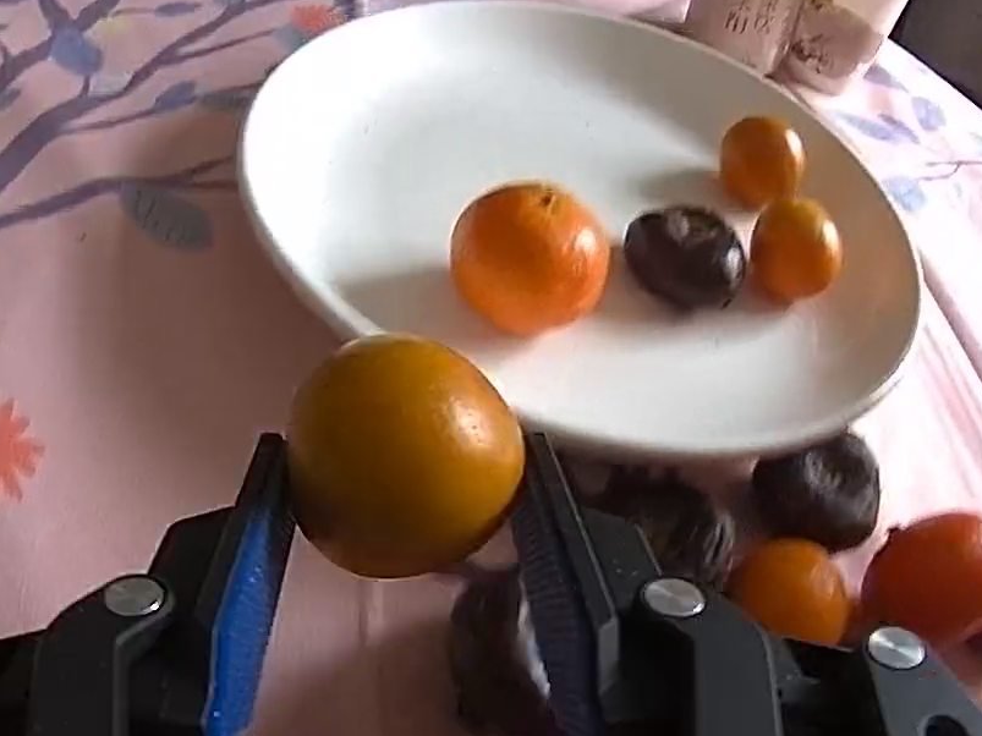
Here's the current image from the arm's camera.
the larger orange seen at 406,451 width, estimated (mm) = 33
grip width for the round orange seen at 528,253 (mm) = 46
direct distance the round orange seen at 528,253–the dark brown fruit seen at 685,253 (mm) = 66
